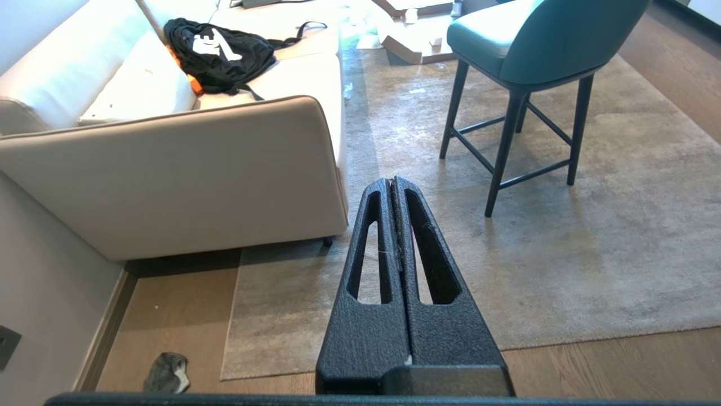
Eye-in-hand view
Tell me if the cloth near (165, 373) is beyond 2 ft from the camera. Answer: Yes
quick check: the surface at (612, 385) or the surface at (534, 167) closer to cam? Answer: The surface at (612, 385)
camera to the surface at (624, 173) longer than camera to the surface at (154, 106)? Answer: Yes
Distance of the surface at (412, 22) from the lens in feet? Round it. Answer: 8 ft
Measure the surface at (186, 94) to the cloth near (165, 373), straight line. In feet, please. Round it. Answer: 3 ft
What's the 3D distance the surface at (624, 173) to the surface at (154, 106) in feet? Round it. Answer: 6 ft
